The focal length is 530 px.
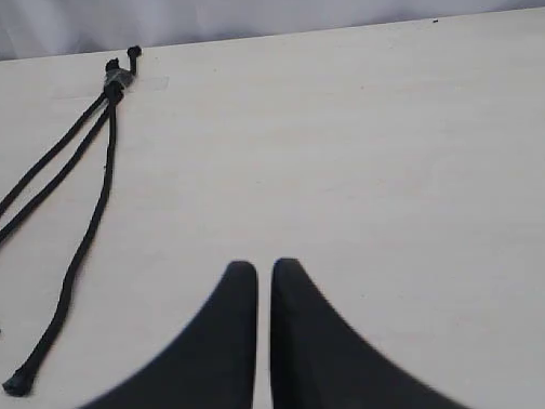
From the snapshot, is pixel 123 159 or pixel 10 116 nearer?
pixel 123 159

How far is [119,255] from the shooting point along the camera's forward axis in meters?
0.40

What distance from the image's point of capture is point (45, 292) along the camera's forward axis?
1.237 feet

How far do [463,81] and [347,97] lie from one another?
11.5 centimetres

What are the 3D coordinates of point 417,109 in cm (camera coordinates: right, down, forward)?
(13.7, -8.9, 50.6)

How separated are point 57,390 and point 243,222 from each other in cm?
17.0

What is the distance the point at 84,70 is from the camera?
66.8cm

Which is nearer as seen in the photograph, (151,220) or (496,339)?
(496,339)

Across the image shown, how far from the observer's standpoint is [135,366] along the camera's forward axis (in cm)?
32.3

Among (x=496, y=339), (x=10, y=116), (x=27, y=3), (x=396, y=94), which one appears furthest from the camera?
(x=27, y=3)

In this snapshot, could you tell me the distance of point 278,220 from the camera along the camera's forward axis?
408 millimetres

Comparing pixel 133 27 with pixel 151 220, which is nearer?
pixel 151 220

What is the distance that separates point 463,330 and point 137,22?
56.3 cm

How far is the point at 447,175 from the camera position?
428 mm

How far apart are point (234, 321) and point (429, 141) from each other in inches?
16.17

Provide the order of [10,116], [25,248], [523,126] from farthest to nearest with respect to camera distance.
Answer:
[10,116], [523,126], [25,248]

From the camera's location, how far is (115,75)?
0.61 m

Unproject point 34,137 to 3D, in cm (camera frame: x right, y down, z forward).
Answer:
(-25.0, -7.0, 54.7)

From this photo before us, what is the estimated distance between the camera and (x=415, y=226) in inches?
15.27

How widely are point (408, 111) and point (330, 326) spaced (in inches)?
17.58

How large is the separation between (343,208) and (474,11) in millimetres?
401

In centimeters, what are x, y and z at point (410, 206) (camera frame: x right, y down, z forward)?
(10.3, 0.1, 40.5)

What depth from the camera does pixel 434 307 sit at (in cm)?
33.4
